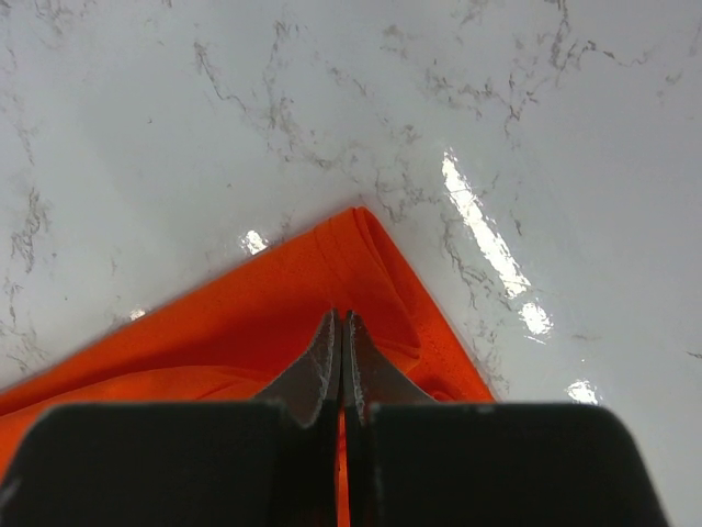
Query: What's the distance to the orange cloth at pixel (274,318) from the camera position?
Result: 18.1 centimetres.
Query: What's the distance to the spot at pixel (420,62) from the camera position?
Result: 14.9 centimetres.
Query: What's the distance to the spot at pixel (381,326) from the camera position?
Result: 17.6 centimetres.
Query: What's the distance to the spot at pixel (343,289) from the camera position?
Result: 17.3 centimetres.
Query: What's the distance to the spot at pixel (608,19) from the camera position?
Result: 13.9 centimetres.
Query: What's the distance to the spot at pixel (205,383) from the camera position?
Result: 19.0 centimetres.
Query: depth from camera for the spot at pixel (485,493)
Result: 3.0 centimetres.
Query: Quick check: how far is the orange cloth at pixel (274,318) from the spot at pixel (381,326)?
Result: 4.5 centimetres.
